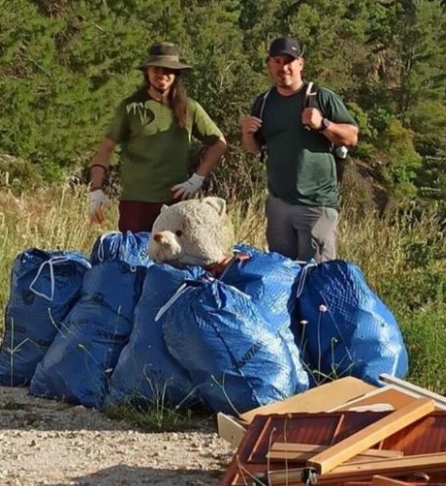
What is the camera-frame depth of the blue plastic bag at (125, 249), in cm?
1065.6
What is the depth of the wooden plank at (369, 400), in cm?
783.6
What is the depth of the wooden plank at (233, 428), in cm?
778.5
